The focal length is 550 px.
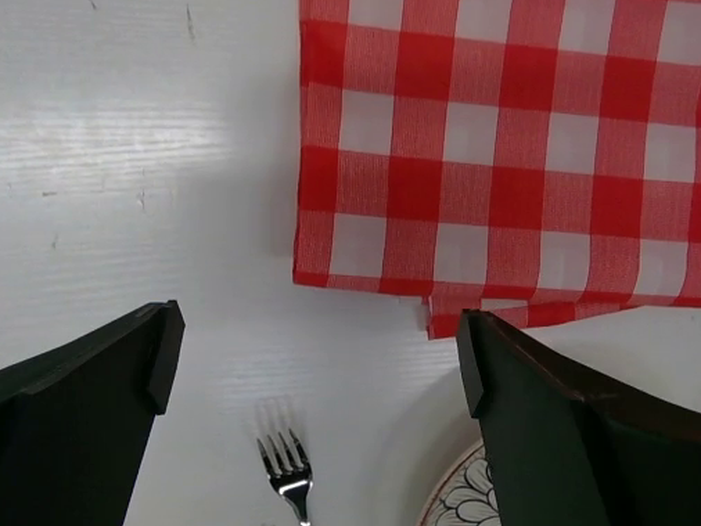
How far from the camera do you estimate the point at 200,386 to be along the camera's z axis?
1.017ft

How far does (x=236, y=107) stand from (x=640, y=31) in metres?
0.222

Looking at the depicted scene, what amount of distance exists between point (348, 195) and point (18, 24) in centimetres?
17.8

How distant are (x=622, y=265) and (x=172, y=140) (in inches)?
9.85

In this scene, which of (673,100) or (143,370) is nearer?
(143,370)

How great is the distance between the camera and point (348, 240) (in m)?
0.280

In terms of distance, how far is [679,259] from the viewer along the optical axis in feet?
0.999

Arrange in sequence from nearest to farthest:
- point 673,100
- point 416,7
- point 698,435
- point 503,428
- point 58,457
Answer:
point 698,435 → point 58,457 → point 503,428 → point 416,7 → point 673,100

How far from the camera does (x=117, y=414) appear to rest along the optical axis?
116 millimetres

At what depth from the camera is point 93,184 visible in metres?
0.273

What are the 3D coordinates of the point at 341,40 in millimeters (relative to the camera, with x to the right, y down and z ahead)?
(-5, -113, 274)

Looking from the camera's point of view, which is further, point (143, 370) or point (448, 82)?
point (448, 82)

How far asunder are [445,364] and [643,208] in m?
0.143

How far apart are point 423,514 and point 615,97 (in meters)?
0.257

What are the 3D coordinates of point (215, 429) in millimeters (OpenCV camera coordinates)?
(-79, 98, 318)

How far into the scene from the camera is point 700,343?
14.46 inches

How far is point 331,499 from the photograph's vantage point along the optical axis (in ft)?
1.126

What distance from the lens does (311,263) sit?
10.88 inches

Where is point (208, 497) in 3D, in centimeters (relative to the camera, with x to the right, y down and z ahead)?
(-8.6, 14.2, 32.8)

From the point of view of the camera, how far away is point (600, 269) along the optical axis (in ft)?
0.984

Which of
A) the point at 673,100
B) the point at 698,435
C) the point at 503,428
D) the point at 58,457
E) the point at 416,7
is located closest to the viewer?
the point at 698,435

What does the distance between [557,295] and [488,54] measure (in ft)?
0.445

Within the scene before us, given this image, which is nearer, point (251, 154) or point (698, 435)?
point (698, 435)
